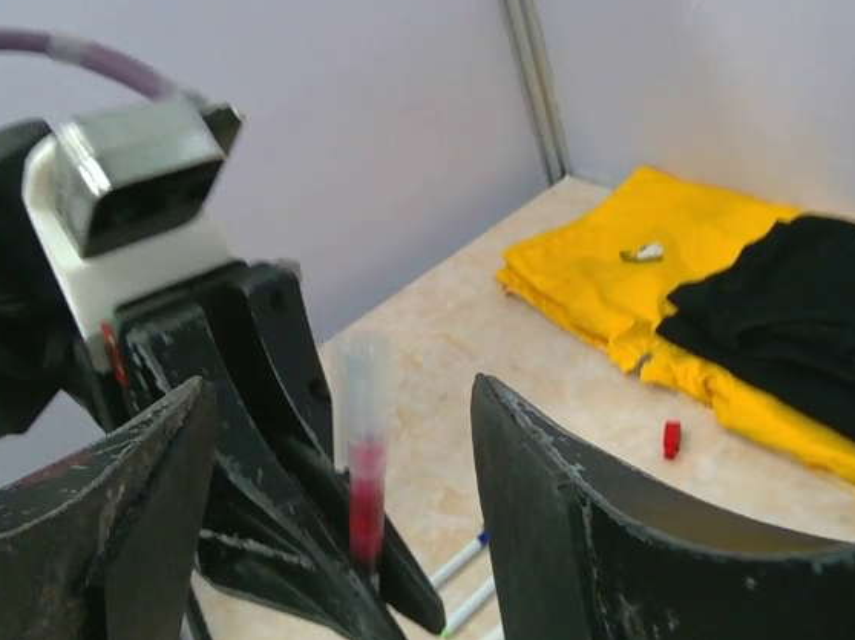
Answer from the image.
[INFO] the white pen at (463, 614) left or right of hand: Right
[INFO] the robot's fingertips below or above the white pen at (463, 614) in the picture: Above
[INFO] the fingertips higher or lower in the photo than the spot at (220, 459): Higher
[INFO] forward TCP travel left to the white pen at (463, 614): 6.2 centimeters
